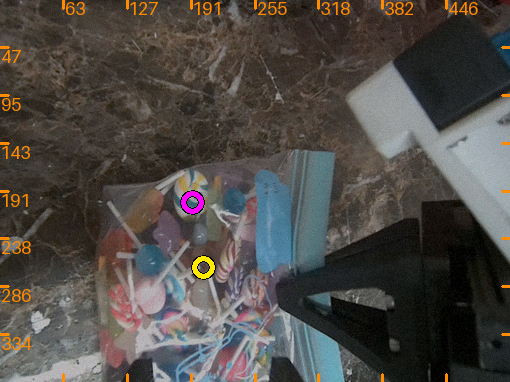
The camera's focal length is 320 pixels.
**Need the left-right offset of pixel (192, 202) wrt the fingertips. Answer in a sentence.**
The side offset from the fingertips to pixel (192, 202) works out to 0.9 cm to the left.

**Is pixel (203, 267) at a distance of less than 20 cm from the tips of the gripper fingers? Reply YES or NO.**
YES.

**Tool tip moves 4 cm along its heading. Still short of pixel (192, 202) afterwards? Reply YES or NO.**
YES.

